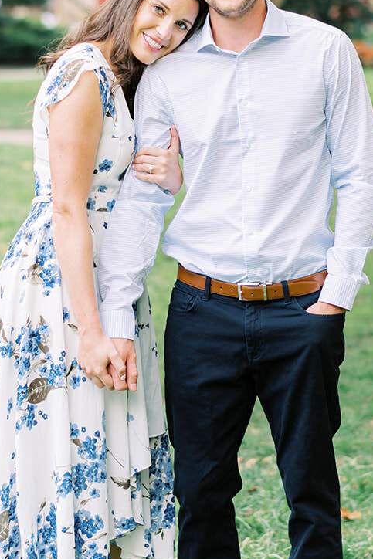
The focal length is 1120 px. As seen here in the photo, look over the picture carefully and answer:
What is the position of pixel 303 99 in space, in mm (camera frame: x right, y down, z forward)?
(306, -467, 2888)

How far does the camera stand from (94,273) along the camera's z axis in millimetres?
2991

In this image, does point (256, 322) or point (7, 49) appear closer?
point (256, 322)

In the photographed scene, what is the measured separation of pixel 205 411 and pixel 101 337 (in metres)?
0.37

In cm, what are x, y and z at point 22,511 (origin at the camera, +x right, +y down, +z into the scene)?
(-42, 59, 295)

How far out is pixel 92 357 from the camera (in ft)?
9.49

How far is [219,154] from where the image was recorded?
2955 millimetres

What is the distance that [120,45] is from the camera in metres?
3.02

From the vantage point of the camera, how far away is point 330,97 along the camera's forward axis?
2.89m

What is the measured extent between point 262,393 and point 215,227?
1.52 ft

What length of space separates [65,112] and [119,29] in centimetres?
32

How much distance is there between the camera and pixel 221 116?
292cm

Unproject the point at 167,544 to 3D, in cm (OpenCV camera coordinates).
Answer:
(-5, 74, 323)

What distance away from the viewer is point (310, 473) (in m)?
3.00

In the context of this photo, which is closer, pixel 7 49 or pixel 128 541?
pixel 128 541

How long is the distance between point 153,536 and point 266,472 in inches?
66.0

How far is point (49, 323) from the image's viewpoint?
9.66 feet

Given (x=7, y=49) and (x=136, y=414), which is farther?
(x=7, y=49)

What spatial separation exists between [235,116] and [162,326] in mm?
4277

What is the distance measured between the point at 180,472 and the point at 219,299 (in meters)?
0.51

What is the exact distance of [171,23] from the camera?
296cm
